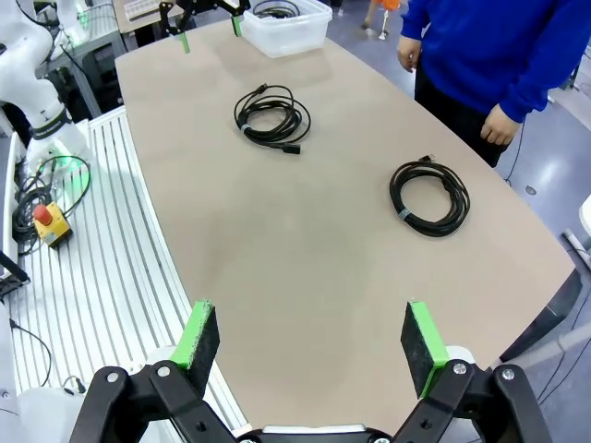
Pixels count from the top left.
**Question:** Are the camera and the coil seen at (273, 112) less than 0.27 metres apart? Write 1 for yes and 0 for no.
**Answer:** 0

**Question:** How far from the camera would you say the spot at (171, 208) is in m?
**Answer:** 0.533 metres

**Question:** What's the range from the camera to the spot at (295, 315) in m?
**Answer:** 0.433 metres

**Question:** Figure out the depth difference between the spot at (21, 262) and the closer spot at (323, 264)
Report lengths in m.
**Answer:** 0.159 metres

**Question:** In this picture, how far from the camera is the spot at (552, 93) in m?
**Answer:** 2.431 metres

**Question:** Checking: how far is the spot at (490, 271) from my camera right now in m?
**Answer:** 0.461 metres

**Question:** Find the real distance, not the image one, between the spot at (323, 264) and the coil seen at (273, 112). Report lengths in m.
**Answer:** 0.363 metres

